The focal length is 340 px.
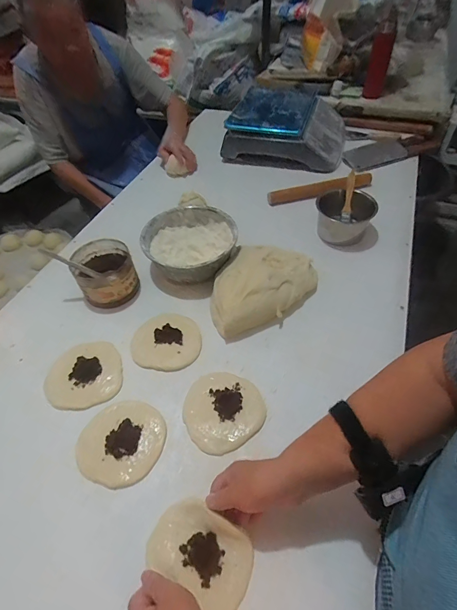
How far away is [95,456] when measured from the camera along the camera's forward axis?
0.505m

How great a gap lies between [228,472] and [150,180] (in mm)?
885

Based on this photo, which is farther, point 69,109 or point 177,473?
point 69,109

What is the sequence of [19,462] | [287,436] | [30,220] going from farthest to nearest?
[30,220] → [19,462] → [287,436]

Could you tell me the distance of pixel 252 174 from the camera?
1135mm

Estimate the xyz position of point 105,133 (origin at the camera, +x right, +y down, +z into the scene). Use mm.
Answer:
(-452, -630, 1244)

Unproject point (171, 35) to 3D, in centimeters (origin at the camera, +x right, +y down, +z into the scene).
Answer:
(-29.9, -141.5, 177.5)

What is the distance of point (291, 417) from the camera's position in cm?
54.4

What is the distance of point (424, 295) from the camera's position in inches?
70.26

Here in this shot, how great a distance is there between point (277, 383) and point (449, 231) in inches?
80.89

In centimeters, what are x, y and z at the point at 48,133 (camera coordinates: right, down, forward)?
(-62.3, -59.4, 117.0)

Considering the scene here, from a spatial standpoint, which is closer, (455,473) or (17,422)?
(455,473)

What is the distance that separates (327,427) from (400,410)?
3.07 inches

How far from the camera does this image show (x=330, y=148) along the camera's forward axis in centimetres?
101.5

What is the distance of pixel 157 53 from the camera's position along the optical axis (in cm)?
176.7

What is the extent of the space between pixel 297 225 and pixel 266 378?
1.579 feet

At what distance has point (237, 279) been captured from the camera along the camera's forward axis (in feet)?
2.194

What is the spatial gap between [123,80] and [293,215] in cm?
83.5

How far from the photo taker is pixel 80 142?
122.3 centimetres

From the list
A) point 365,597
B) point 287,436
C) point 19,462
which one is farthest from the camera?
point 19,462

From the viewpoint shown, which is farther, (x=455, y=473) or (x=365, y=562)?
(x=365, y=562)

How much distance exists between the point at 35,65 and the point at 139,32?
0.969m

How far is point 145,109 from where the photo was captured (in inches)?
49.99
